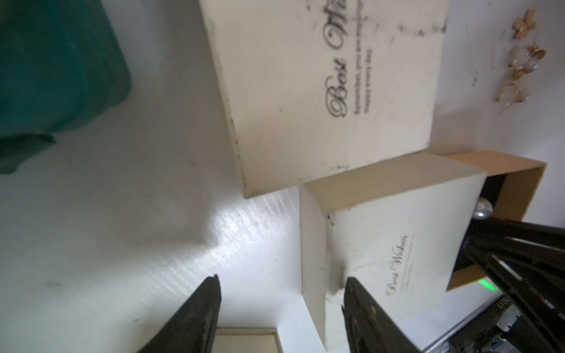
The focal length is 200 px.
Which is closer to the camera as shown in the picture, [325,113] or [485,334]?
[325,113]

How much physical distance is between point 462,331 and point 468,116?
277 mm

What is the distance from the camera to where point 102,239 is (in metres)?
0.09

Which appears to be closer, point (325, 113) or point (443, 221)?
point (325, 113)

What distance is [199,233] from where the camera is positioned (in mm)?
102

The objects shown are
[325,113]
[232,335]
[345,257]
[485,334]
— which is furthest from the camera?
[485,334]

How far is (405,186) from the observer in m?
0.09

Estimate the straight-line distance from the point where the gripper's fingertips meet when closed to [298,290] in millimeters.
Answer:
53

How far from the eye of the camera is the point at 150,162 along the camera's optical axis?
0.09m

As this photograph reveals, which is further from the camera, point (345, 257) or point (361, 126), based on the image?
point (345, 257)

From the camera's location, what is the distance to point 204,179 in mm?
94

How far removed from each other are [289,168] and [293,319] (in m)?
0.13

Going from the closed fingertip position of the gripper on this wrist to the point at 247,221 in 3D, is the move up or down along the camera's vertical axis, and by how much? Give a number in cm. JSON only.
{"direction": "up", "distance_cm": 2.6}

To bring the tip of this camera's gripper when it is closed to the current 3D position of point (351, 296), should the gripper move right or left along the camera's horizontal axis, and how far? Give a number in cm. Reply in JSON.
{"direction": "right", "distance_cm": 3.0}

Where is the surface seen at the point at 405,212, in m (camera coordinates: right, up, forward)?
(0.059, -0.017, 0.093)

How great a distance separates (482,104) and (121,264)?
23.3 cm

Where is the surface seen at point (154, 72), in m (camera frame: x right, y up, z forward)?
(-0.048, 0.036, 0.075)

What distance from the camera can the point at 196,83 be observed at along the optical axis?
8.0cm

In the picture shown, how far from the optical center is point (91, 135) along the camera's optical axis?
7.6 cm

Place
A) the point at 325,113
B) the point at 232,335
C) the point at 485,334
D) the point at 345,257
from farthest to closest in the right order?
the point at 485,334 > the point at 232,335 > the point at 345,257 > the point at 325,113

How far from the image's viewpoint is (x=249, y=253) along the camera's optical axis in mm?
116

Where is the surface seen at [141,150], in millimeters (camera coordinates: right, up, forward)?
(-58, 9, 82)

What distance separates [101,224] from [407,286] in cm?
16.3

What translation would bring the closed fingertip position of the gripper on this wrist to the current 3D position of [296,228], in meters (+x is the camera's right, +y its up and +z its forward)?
(0.009, 0.020, 0.025)

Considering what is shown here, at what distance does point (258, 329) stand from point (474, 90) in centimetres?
20.8

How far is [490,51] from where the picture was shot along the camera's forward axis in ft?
0.39

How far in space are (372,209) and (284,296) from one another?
0.09 m
